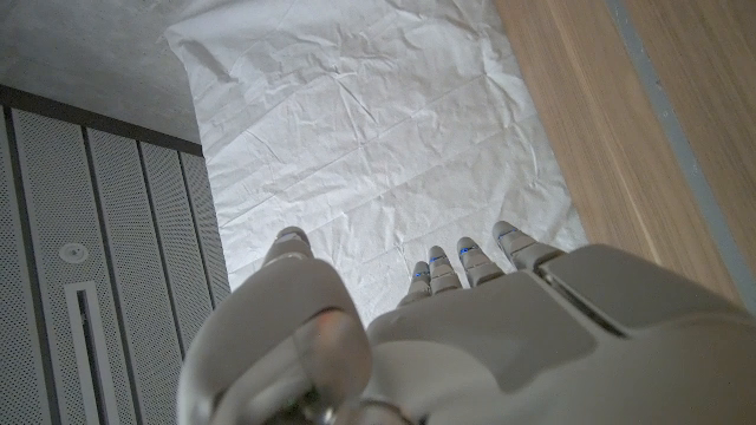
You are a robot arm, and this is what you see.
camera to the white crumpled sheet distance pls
Approximately 59.5 cm.
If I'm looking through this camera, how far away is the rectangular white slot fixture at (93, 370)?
Approximately 94.7 cm.
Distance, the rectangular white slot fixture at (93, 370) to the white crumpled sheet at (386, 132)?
Approximately 129.5 cm.
